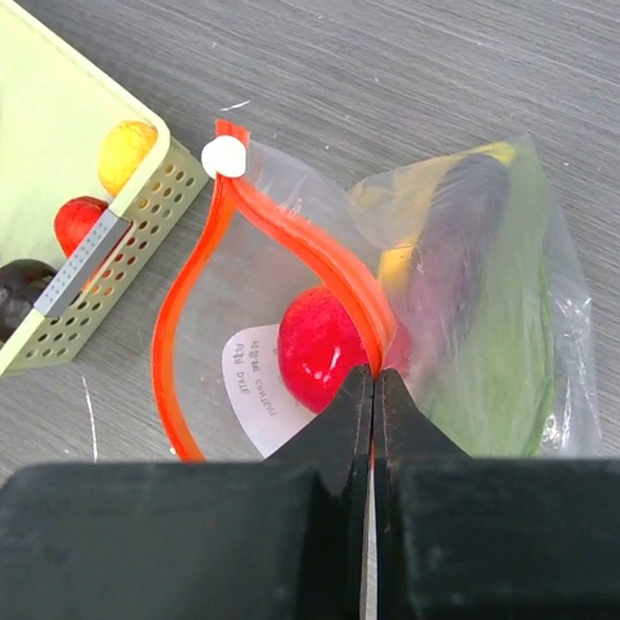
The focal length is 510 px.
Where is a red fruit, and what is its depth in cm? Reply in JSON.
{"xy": [74, 219], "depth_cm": 35.3}
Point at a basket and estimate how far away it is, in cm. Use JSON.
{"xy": [46, 107], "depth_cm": 42.0}
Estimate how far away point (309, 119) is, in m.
0.390
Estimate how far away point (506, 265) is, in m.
0.355
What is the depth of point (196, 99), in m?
0.404
